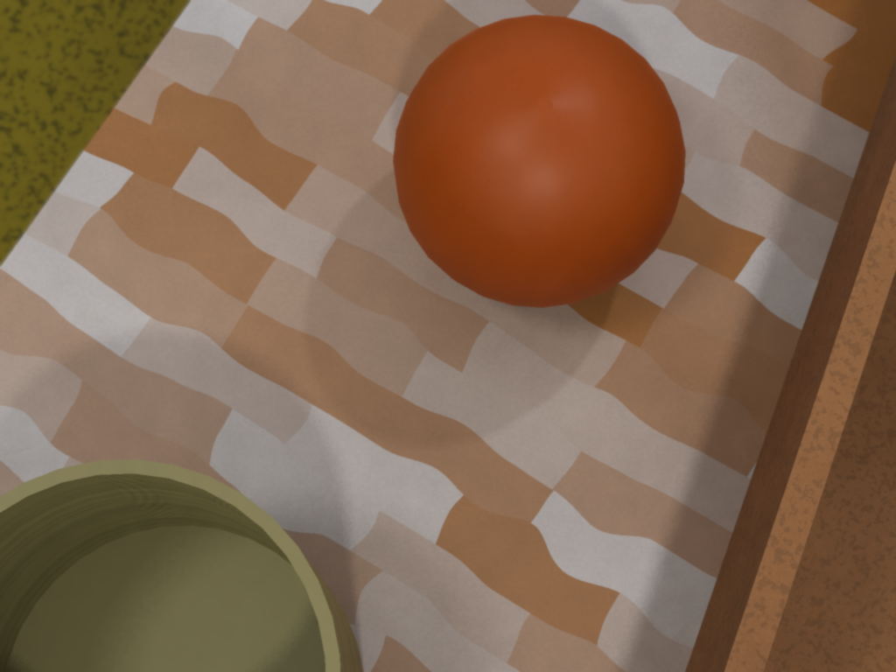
How far from the spot at (179, 476) is the ball @ (539, 161)?
Answer:
Around 0.105 m.
Can you estimate how far the spot at (104, 535) is from the spot at (815, 553)?
Answer:
My estimate is 0.176 m.
Camera-to-ball @ (539, 161) range?
Answer:
0.367 m or so.
